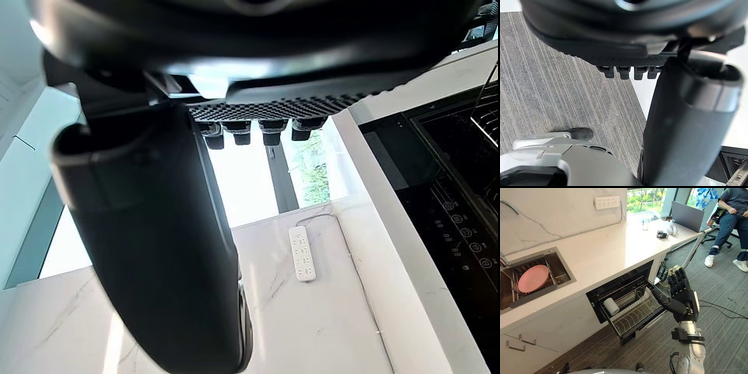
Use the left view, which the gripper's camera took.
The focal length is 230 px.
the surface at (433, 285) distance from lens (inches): 12
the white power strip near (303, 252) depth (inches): 37
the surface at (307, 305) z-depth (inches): 33
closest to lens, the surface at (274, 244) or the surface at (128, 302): surface at (128, 302)
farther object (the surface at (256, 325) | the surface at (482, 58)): surface at (256, 325)
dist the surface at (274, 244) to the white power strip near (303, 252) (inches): 5
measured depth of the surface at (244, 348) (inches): 3
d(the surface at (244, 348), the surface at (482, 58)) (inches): 31
